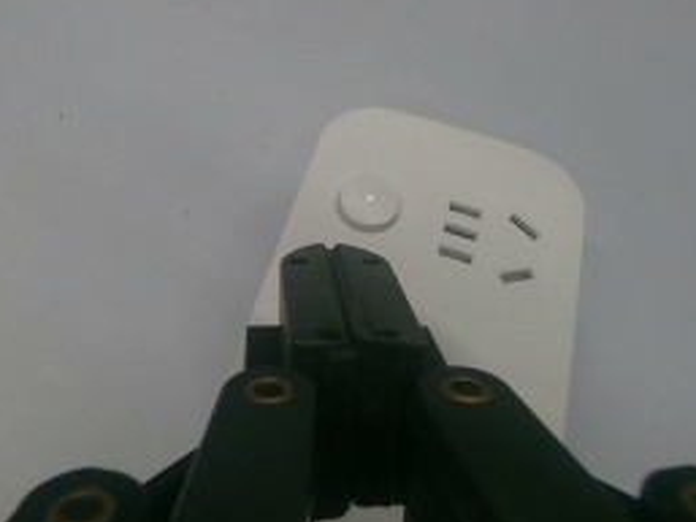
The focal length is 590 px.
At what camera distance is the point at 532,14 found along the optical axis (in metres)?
0.223

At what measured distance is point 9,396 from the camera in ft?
0.426

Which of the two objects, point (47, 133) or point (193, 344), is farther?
point (47, 133)

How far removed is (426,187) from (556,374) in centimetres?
5.0

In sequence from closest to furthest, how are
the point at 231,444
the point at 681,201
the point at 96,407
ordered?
the point at 231,444
the point at 96,407
the point at 681,201

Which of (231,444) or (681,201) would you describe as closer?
(231,444)

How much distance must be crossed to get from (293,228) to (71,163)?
3.01 inches

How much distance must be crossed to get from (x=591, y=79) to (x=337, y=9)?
3.55 inches

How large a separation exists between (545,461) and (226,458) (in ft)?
0.108

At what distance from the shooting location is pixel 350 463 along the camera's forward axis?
0.079 metres

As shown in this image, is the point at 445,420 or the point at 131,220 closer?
the point at 445,420

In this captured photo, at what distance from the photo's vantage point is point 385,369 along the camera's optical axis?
0.258 ft

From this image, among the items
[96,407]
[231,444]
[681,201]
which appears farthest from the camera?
[681,201]

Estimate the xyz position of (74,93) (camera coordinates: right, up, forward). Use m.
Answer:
(-0.085, 0.053, 0.173)

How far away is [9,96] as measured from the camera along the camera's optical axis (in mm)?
169

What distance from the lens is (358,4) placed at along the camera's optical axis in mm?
211

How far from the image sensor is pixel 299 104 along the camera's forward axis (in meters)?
0.185

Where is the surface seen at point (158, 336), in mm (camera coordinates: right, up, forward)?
(-48, -19, 143)

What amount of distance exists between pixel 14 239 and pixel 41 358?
0.036m

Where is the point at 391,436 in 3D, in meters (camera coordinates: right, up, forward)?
(0.005, -0.023, 0.080)

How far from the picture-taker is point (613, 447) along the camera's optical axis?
0.508 feet

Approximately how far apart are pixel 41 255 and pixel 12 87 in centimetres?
6.2

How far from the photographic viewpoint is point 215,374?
0.463 ft
